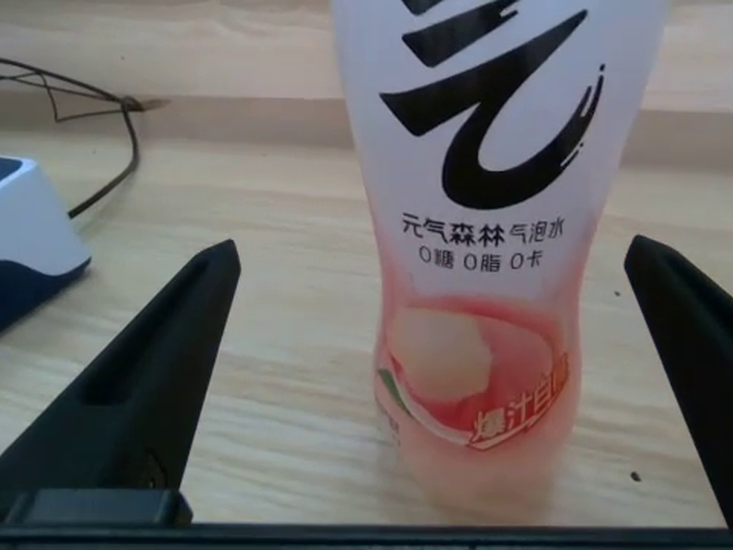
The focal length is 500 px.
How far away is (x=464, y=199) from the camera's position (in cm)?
9.5

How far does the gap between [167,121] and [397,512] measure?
1.635 ft

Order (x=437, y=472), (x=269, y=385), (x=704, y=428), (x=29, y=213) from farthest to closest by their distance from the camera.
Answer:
(x=29, y=213) → (x=269, y=385) → (x=437, y=472) → (x=704, y=428)

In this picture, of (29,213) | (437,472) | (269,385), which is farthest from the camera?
(29,213)

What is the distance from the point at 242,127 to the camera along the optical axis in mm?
503

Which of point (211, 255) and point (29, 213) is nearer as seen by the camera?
point (211, 255)

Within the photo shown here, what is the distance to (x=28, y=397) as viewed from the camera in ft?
0.763

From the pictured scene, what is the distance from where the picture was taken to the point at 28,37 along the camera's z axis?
2.140 ft

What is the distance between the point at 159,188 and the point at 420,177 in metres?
0.356

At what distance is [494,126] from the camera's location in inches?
3.34

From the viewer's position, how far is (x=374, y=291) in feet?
0.883

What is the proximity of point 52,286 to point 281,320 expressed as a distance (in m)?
0.136

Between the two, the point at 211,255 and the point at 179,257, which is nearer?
the point at 211,255

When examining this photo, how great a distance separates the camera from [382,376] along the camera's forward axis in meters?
0.146

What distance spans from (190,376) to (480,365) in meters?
0.066

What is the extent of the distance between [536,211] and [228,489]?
151mm

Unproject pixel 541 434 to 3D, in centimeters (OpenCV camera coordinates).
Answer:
(4.9, 4.5, 13.8)

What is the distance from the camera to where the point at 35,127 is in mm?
564

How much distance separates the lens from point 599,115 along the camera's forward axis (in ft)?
0.283

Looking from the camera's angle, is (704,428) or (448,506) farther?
(448,506)

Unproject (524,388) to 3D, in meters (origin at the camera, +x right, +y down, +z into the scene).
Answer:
(0.041, 0.029, 0.126)

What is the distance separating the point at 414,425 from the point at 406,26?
4.09 inches

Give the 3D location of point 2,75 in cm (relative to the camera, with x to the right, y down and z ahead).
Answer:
(-47.4, -26.1, 68.2)
